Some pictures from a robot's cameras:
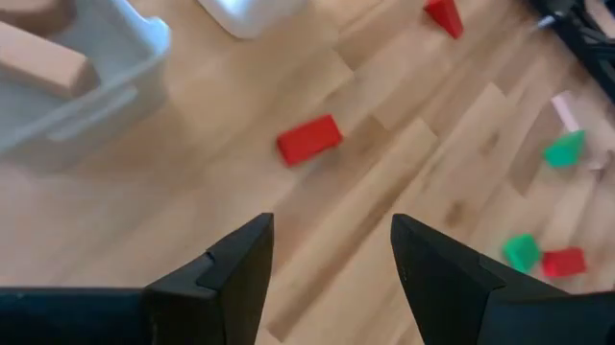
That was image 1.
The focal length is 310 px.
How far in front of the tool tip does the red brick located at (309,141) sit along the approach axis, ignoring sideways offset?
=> 7.6 in
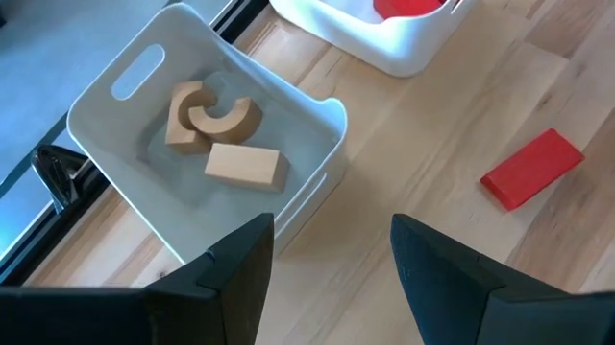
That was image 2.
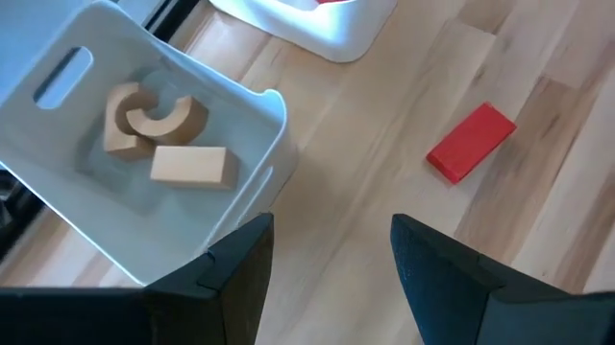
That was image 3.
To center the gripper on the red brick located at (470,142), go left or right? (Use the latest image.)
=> right
